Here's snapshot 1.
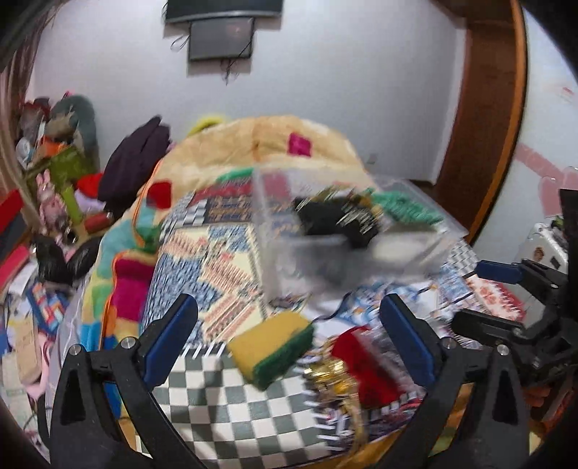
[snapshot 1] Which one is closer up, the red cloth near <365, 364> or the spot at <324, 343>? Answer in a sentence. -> Of the red cloth near <365, 364> and the spot at <324, 343>, nearest the camera position is the red cloth near <365, 364>.
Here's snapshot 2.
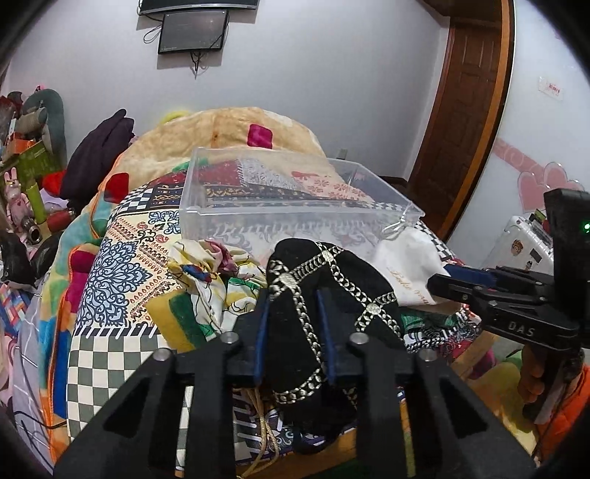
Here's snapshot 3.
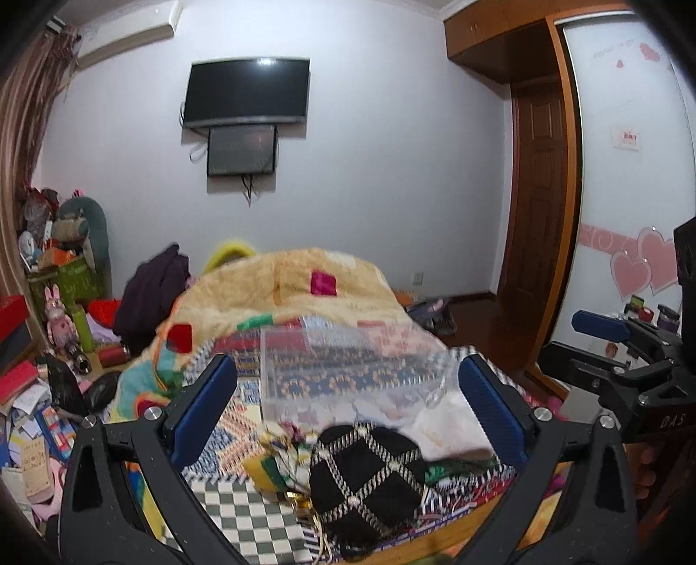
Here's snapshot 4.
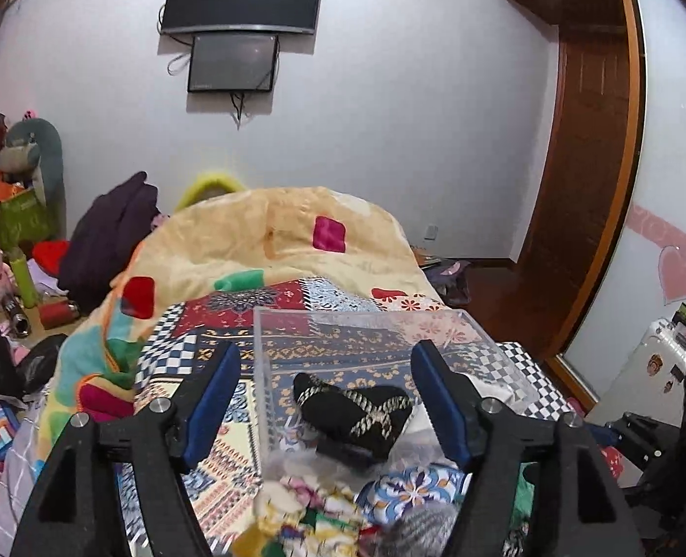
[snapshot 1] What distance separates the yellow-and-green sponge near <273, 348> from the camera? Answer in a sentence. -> The range from the camera to the yellow-and-green sponge near <273, 348> is 0.134m.
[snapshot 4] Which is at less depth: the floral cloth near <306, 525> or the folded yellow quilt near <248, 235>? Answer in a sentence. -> Depth-wise, of the floral cloth near <306, 525> and the folded yellow quilt near <248, 235>, the nearer is the floral cloth.
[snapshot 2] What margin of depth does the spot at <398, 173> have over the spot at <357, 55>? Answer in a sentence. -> Taking the spot at <357, 55> as the reference, the spot at <398, 173> is farther away by 0.930m.
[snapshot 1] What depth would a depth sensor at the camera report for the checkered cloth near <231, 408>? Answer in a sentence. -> The estimated depth of the checkered cloth near <231, 408> from the camera is 0.120m.
